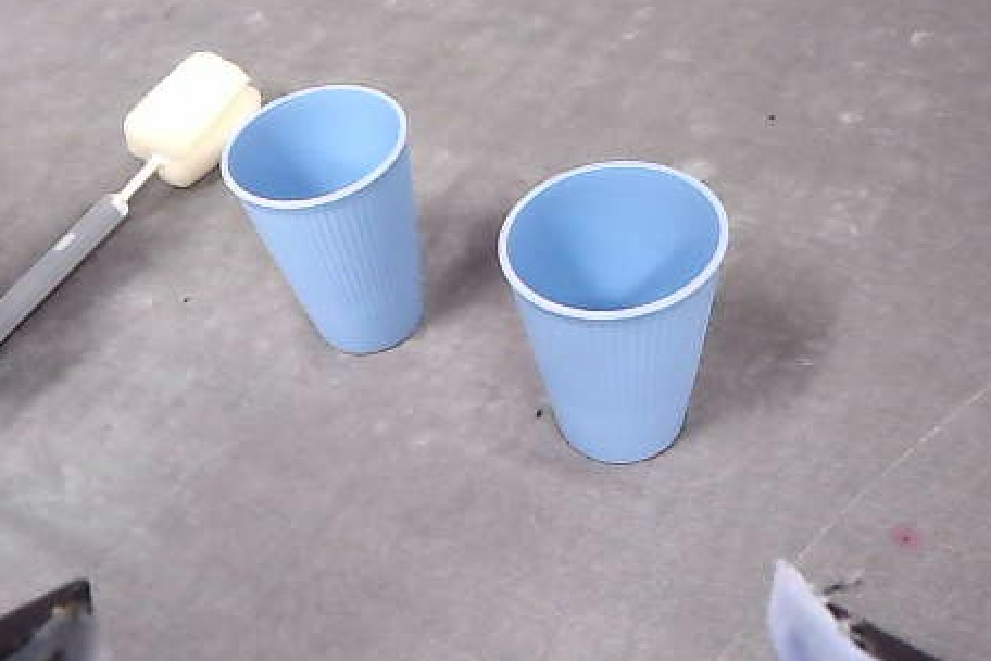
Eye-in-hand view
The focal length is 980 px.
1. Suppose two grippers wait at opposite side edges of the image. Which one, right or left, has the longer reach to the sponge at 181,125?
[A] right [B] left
[A]
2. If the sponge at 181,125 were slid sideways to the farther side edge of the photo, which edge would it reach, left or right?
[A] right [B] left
[A]
